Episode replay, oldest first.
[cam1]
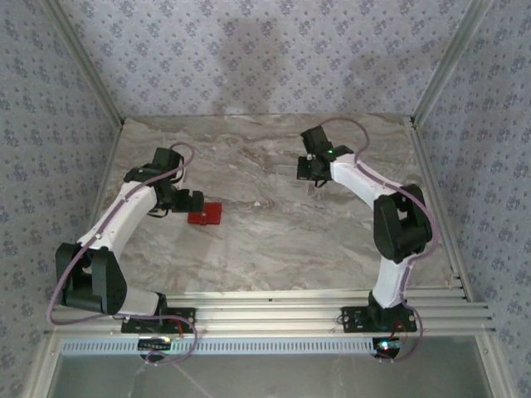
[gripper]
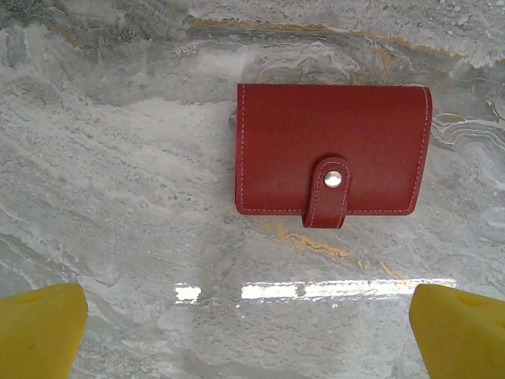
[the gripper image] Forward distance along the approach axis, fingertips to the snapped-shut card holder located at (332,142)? In the gripper's forward direction, the gap from the tips to the snapped-shut card holder located at (332,142) measures 10.0 cm.
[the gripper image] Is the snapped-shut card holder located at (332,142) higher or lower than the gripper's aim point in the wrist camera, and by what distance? The TCP, moving up or down in the tool frame to center on the snapped-shut card holder located at (332,142), needs to go 1.4 cm up.
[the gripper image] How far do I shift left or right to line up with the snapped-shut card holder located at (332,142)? In the left-right direction, the snapped-shut card holder located at (332,142) is displaced from the claw by 4.6 cm right.
